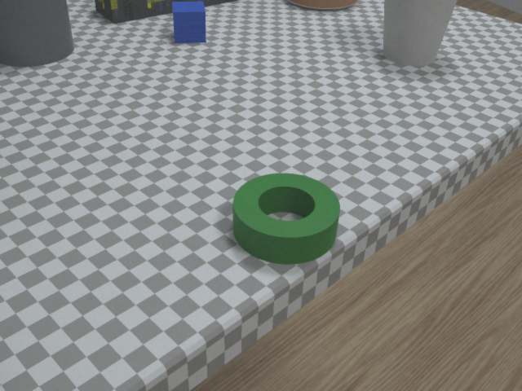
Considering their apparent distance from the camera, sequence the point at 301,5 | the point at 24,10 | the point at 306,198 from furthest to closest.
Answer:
the point at 301,5, the point at 24,10, the point at 306,198

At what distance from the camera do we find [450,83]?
1.656ft

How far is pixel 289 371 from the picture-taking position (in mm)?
1269

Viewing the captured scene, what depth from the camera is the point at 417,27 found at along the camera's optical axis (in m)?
0.51

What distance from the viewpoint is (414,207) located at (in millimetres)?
378

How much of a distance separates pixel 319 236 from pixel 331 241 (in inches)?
0.63

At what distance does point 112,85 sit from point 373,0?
352 millimetres

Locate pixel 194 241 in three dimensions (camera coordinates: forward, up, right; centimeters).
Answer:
(32.7, -2.6, -3.7)

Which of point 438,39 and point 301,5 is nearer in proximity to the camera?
point 438,39

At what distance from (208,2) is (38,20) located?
213mm

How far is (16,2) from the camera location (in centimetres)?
47.3

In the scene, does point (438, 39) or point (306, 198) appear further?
point (438, 39)

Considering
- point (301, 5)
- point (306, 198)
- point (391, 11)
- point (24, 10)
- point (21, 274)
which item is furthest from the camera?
point (301, 5)

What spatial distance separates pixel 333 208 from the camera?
32.4cm

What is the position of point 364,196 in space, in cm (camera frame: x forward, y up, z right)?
(36.6, -0.1, 6.5)

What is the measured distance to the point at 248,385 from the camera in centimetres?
123.5

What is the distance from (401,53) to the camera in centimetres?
52.7

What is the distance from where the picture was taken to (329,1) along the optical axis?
63.5cm

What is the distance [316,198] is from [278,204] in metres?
0.03

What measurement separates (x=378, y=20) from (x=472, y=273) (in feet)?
3.54

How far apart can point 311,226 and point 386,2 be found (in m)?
0.29

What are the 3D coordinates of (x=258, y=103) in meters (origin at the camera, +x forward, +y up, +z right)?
(0.464, 0.074, -0.002)
